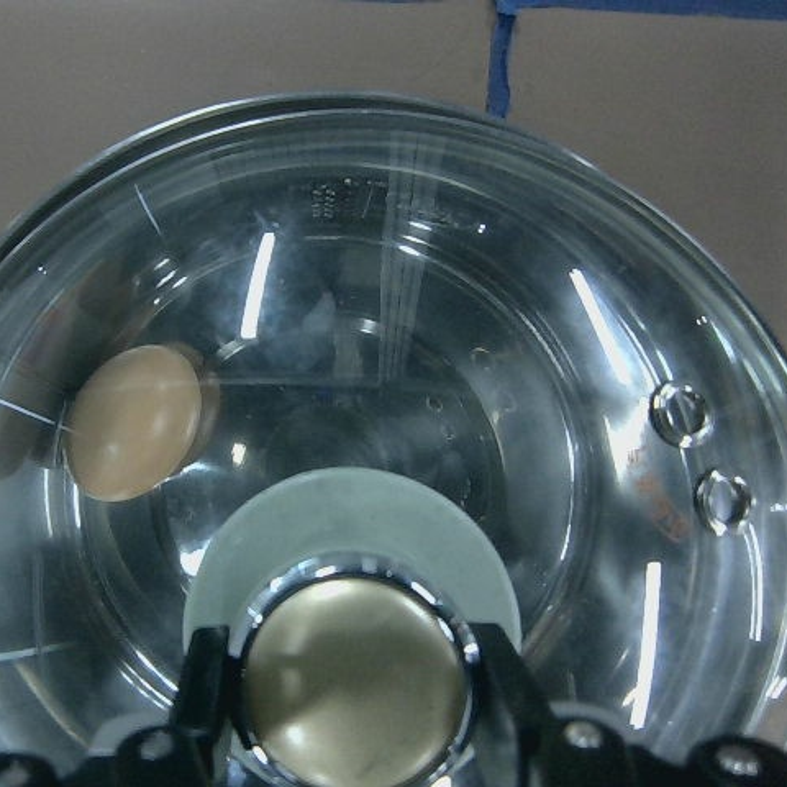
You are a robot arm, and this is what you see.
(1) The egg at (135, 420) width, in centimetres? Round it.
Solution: 4cm
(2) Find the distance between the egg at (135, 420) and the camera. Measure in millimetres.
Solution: 258mm
